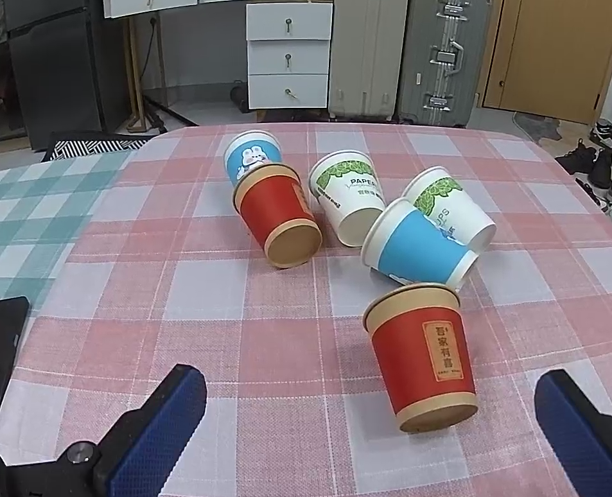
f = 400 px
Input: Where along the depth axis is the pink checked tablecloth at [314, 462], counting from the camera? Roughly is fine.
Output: about 238 mm
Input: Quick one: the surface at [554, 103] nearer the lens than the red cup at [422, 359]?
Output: nope
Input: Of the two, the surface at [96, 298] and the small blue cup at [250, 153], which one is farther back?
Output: the small blue cup at [250, 153]
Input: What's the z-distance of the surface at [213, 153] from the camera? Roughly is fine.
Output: about 584 mm
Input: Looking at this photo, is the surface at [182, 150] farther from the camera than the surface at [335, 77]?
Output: nope
